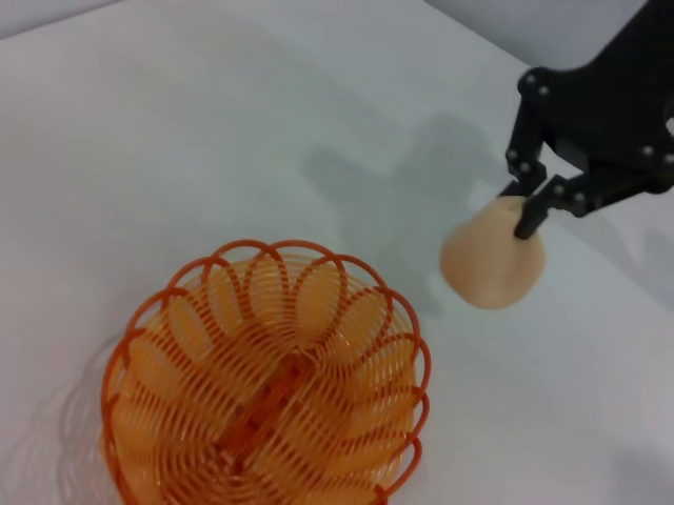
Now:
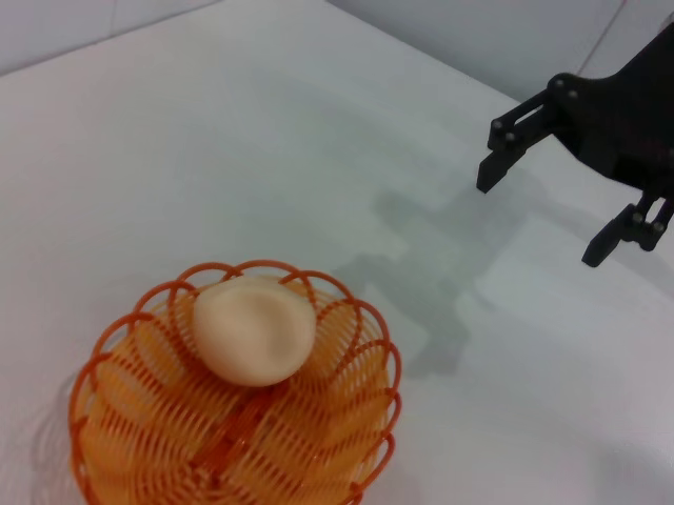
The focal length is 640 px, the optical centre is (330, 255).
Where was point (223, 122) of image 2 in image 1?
[259, 87]
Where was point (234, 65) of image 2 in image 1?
[272, 25]
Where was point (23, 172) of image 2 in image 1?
[57, 129]
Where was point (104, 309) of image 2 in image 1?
[134, 280]
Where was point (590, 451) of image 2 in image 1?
[608, 454]
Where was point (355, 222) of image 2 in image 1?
[387, 201]
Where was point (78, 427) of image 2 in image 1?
[110, 406]
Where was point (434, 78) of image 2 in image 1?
[475, 49]
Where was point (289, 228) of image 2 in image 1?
[320, 204]
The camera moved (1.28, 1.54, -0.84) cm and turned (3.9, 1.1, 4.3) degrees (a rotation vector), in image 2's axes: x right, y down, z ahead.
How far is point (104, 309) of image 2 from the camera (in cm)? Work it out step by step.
Same point in image 1: (134, 280)
Lens distortion: small
With the camera's turn undone = (134, 280) rotated by (-3.9, -1.1, -4.3) degrees = (123, 339)
Parallax in y = 339 - 309 = 30 px
Pixels from centre = 339 - 255 = 84 px
Depth = (focal length * move down - pixels from centre * move ahead) / parallax = (640 * 1.54 - 84 * (-0.84)) / 30 = (985.6 - (-70.56)) / 30 = 1056.16 / 30 = 35.2 cm
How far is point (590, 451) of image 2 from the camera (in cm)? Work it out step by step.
Same point in image 1: (608, 454)
Lens distortion: small
With the camera's turn undone = (608, 454) rotated by (-3.9, -1.1, -4.3) degrees = (616, 479)
Parallax in y = 479 - 451 = 28 px
Pixels from centre = 479 - 255 = 224 px
Depth = (focal length * move down - pixels from centre * move ahead) / parallax = (640 * 1.54 - 224 * (-0.84)) / 28 = (985.6 - (-188.16)) / 28 = 1173.76 / 28 = 41.9 cm
